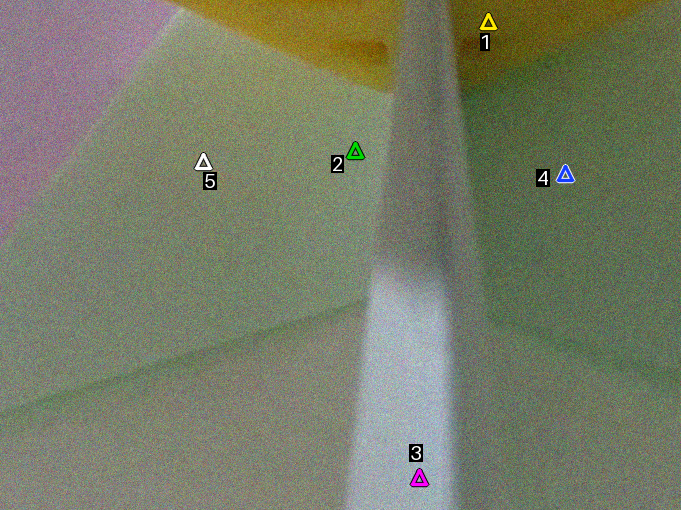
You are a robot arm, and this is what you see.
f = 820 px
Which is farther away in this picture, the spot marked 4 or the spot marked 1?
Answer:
The spot marked 4 is more distant.
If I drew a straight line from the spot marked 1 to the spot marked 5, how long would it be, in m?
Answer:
The distance is about 0.06 m.
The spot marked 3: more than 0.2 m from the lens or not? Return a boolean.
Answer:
false
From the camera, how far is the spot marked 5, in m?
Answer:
Around 0.12 m.
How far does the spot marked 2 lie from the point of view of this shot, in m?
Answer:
The camera is 0.11 m from the spot marked 2.
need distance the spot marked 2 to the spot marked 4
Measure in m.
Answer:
Close to 0.03 m.
